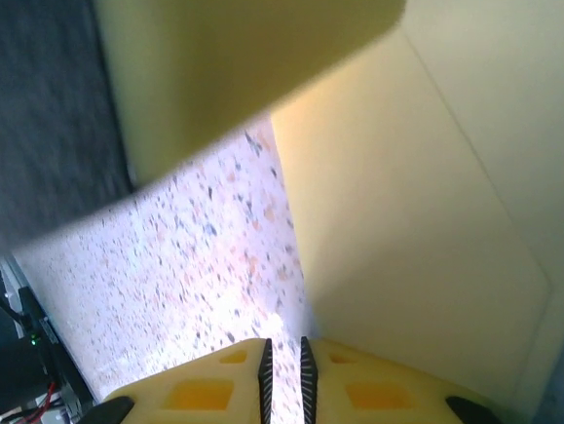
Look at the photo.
[request] So how far away from us is the spot at x=41, y=348 in this picture?
[reply] roughly 37.6 centimeters
[request] Estimate how far from the lens the spot at x=394, y=347 is.
[reply] roughly 7.7 centimeters
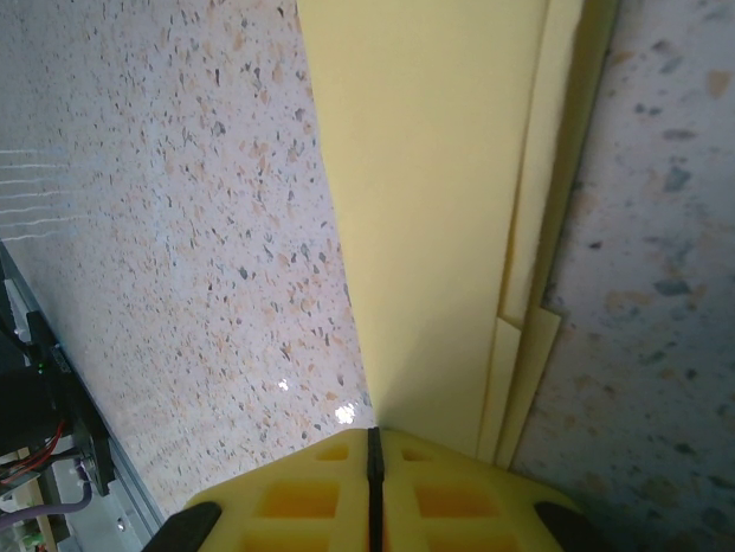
[request] So how far away from us is the spot at x=245, y=127 in this picture?
[reply] roughly 10.7 centimeters
[request] Estimate how far from the lens the spot at x=24, y=322 is.
[reply] roughly 51.8 centimeters
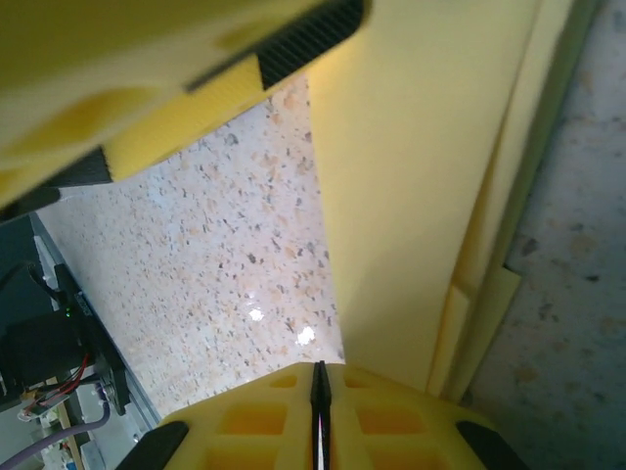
[request] So how far away from us is the spot at x=233, y=323 in this picture?
[reply] roughly 14.5 centimeters
[request] Estimate how far from the lens the spot at x=50, y=426 is.
[reply] roughly 206.7 centimeters
